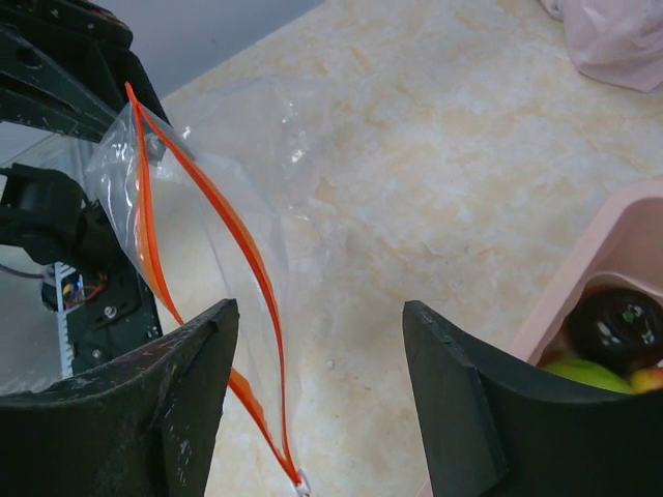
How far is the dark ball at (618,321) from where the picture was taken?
The dark ball at (618,321) appears at a camera distance of 29.1 cm.
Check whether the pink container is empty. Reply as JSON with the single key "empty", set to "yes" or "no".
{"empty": "no"}
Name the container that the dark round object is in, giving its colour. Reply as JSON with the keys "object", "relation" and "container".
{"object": "dark round object", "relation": "in", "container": "pink container"}
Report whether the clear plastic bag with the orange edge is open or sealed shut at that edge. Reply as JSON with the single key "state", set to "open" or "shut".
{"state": "open"}
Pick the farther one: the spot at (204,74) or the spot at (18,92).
Between the spot at (204,74) and the spot at (18,92), the object deeper in the scene is the spot at (204,74).
